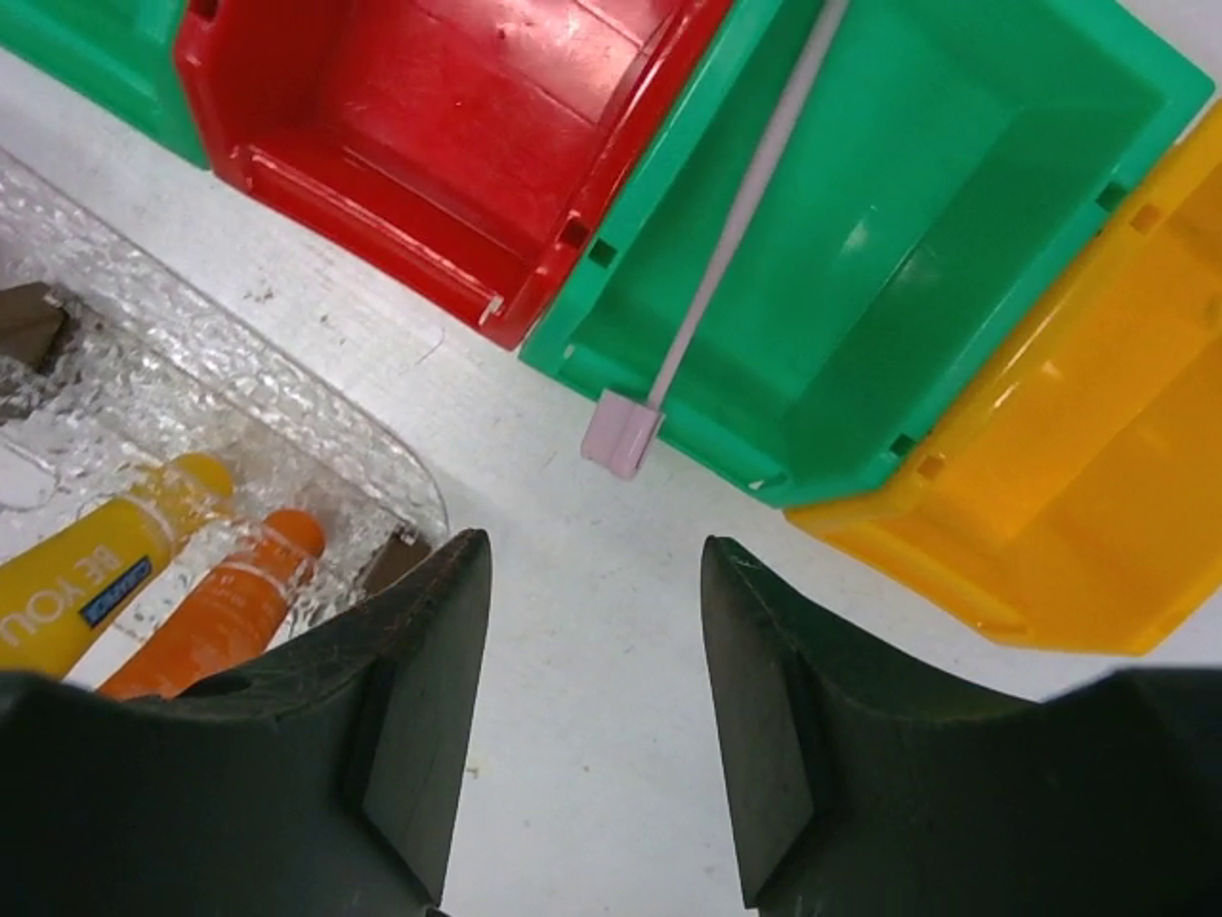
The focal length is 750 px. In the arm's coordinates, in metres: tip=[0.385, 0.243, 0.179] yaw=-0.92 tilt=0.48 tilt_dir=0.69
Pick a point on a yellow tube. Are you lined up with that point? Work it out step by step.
Yellow tube: at (69, 583)
Going straight down, the gripper lands at: (604, 376)
Error right in the picture ≈ -0.168 m
Error up in the picture ≈ -0.053 m
Picture right, in the arm's axes = (cos(yaw), sin(yaw)) = (cos(-0.92), sin(-0.92)) = (0.606, -0.796)
Picture up, in the arm's axes = (-sin(yaw), cos(yaw)) = (0.796, 0.606)
Move = error right × picture right + error up × picture up = -0.168 × (0.606, -0.796) + (-0.053) × (0.796, 0.606) = (-0.144, 0.102) m
Goal = tip + move = (0.385, 0.243) + (-0.144, 0.102) = (0.241, 0.345) m
Distance to move = √((-0.144)² + 0.102²) = 0.176 m
Lined up (within 0.02 m)? 0.176 ≥ 0.02, so no
